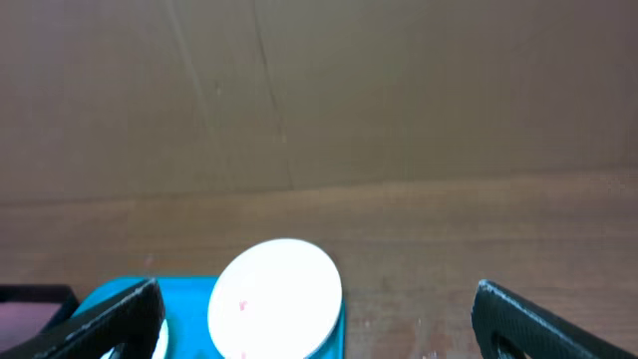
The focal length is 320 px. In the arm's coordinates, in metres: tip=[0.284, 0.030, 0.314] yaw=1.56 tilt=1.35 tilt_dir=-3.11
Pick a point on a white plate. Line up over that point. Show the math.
White plate: at (275, 297)
Going straight down, the gripper lands: below the picture
Gap right in the picture ≈ -0.112 m
Gap up in the picture ≈ 0.211 m
Picture right, in the arm's axes = (cos(yaw), sin(yaw)) = (cos(1.56), sin(1.56)) = (0.011, 1.000)
Picture up, in the arm's axes = (-sin(yaw), cos(yaw)) = (-1.000, 0.011)
Move = gap right × picture right + gap up × picture up = -0.112 × (0.011, 1.000) + 0.211 × (-1.000, 0.011) = (-0.212, -0.110) m
Target = tip + move = (0.284, 0.030) + (-0.212, -0.110) = (0.072, -0.080) m
Distance to move = √((-0.212)² + (-0.110)²) = 0.239 m
Lined up before the move (within 0.02 m)? 0.239 ≥ 0.02, so no
